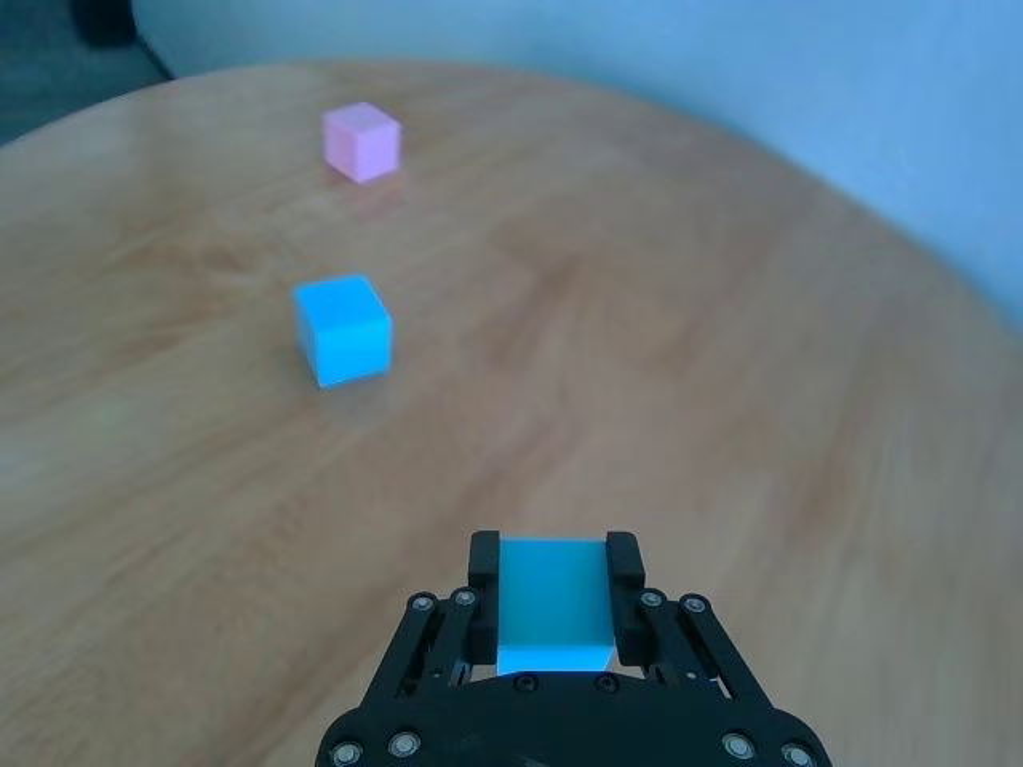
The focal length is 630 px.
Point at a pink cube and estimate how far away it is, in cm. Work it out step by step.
Location: (360, 135)
Endpoints: (362, 103), (362, 182)
Apparent size = 182 - 103 = 79 px
Real size: about 4.7 cm
Distance = focal length * real size / apparent size = 630 * 4.7 / 79 = 37.5 cm
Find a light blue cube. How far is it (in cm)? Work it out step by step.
Location: (342, 318)
Endpoints: (332, 279), (357, 378)
Apparent size = sqrt((357 - 332)^2 + (378 - 279)^2) = 102 px
Real size: about 4.2 cm
Distance = focal length * real size / apparent size = 630 * 4.2 / 102 = 25.9 cm
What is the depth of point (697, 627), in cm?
13.1
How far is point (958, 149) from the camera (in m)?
0.408
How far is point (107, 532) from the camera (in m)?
0.204
